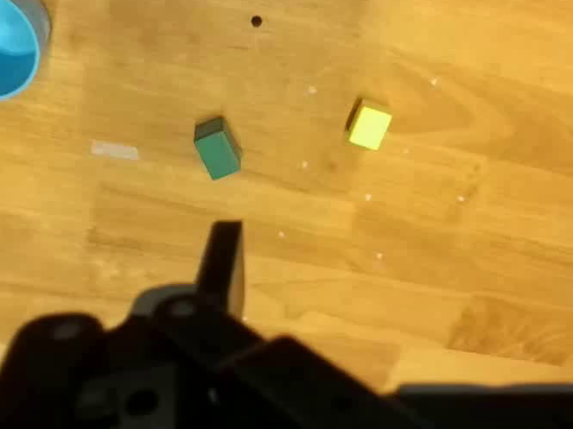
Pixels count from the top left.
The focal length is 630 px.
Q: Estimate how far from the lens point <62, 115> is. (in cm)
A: The distance from the camera to point <62, 115> is 55.0 centimeters.
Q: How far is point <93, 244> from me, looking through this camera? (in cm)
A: From the lens, point <93, 244> is about 60.7 centimeters away.
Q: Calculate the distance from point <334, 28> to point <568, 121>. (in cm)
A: Point <568, 121> lies at a distance from point <334, 28> of about 24.2 centimeters.
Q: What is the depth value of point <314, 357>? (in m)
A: The range from the camera to point <314, 357> is 0.094 meters.
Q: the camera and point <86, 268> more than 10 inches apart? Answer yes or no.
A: yes
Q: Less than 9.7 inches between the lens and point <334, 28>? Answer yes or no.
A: no
